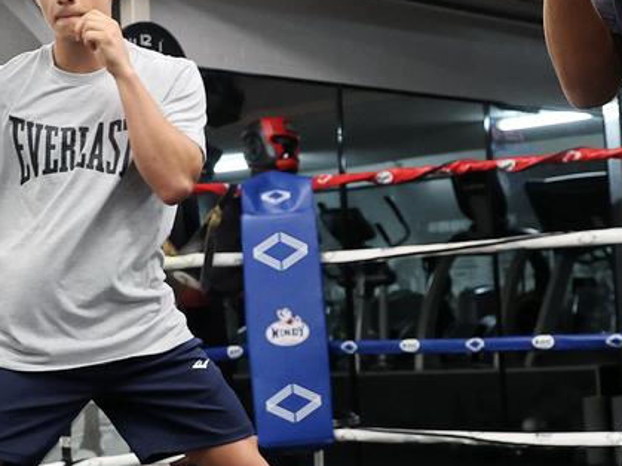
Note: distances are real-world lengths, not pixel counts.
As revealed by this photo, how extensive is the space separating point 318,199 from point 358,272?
0.49 metres

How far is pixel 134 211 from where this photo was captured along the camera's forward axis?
2298mm

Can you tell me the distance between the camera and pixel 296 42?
6776 millimetres

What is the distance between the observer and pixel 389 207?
8.18 meters

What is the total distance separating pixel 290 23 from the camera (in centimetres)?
675

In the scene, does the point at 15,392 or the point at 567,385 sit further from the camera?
the point at 567,385

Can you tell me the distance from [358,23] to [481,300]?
1.70 metres

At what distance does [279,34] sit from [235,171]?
0.68 m

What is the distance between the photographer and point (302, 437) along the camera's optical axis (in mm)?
4739

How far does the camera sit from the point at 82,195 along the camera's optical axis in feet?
7.40

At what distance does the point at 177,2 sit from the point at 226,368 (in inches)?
60.7

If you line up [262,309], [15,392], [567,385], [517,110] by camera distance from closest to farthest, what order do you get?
[15,392] → [262,309] → [567,385] → [517,110]

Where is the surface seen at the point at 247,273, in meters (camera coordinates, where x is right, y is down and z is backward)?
(-0.21, 0.13, -4.79)

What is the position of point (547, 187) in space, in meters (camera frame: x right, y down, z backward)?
(1.22, -0.24, -7.64)

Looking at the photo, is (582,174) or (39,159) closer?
(39,159)

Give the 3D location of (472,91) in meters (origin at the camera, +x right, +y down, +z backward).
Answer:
(0.89, -0.79, -8.16)

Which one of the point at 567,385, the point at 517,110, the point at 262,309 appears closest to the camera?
the point at 262,309

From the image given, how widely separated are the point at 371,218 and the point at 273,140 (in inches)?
126

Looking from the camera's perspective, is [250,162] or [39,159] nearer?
[39,159]

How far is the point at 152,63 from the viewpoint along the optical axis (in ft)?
7.72

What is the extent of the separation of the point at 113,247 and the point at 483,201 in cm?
525

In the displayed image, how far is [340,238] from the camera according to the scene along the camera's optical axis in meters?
6.92

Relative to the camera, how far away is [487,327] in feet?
25.8
